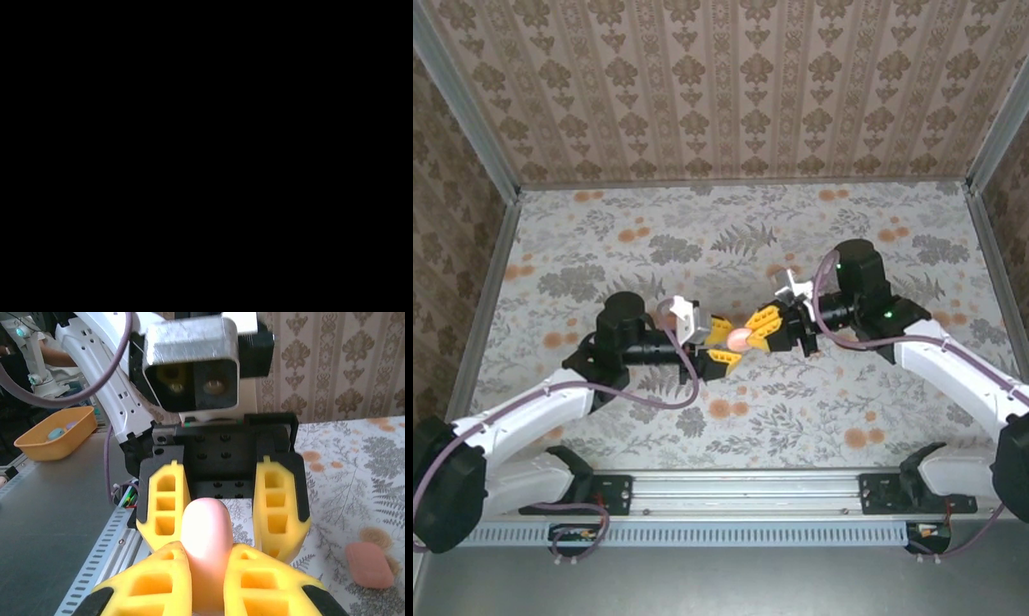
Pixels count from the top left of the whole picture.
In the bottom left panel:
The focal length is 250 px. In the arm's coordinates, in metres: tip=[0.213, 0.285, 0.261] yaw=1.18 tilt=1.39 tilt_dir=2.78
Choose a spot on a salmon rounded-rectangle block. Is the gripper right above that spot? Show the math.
Salmon rounded-rectangle block: pixel (370, 566)
Where the gripper would land: (207, 558)
Gap right in the picture ≈ 0.174 m
Gap up in the picture ≈ 0.117 m (measured in the arm's xy plane; from this camera angle, the point appears below the landing spot)
Picture right, in the arm's axes = (cos(yaw), sin(yaw)) = (cos(1.18), sin(1.18)) = (0.381, 0.925)
Picture up, in the arm's axes = (-sin(yaw), cos(yaw)) = (-0.925, 0.381)
Move = gap right × picture right + gap up × picture up = 0.174 × (0.381, 0.925) + 0.117 × (-0.925, 0.381) = (-0.042, 0.206) m
Target = tip + move = (0.213, 0.285) + (-0.042, 0.206) = (0.171, 0.491) m
Distance to move = √((-0.042)² + 0.206²) = 0.210 m
Lined up (within 0.02 m)? 0.210 ≥ 0.02, so no
